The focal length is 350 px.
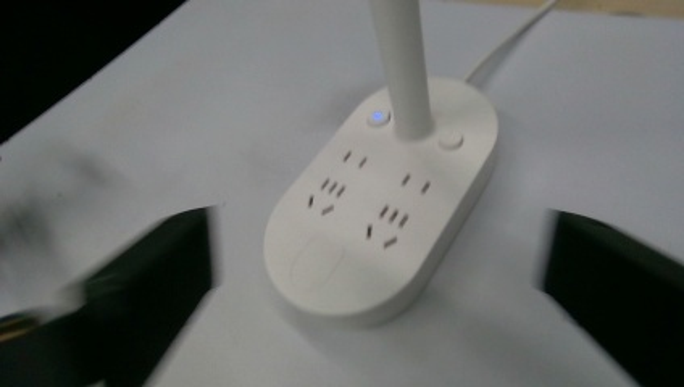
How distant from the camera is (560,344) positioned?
0.164m

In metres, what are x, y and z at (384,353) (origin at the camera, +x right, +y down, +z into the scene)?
(0.023, 0.085, 0.184)

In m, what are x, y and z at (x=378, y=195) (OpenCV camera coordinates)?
(0.021, 0.002, 0.204)

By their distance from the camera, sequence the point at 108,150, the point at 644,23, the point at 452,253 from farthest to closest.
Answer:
the point at 108,150 → the point at 644,23 → the point at 452,253

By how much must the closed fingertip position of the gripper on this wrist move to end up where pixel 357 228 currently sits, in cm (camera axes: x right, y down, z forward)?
(0.0, 1.3, 8.4)

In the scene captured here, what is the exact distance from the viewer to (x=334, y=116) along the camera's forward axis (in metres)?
0.297

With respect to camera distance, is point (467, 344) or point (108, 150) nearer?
point (467, 344)

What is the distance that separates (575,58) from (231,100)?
30.1 centimetres

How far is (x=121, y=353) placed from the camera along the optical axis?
5.7 centimetres

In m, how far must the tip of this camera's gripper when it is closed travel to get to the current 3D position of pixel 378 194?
0.093

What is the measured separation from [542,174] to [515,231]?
1.72 inches

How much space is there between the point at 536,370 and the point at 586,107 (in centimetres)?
17.3

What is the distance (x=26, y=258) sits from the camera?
312mm

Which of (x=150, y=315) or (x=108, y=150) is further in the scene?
(x=108, y=150)

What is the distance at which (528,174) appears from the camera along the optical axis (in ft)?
0.713

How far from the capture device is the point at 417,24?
0.163m

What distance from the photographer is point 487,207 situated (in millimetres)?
213

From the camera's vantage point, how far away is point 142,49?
49.2 centimetres

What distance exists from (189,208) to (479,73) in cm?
25.8

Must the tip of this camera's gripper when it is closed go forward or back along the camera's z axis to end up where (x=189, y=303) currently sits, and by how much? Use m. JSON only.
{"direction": "back", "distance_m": 0.038}

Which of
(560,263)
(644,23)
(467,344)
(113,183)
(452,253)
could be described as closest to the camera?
(560,263)

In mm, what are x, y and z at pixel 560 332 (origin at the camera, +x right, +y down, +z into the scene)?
(105, 67, 167)

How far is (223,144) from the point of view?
32.0cm

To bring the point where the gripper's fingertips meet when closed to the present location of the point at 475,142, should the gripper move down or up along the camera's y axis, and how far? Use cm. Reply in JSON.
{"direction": "up", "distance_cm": 3.6}

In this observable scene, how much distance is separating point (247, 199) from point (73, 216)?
0.612 feet

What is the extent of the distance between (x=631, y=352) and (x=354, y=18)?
0.379 m

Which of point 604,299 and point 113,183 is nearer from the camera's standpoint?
point 604,299
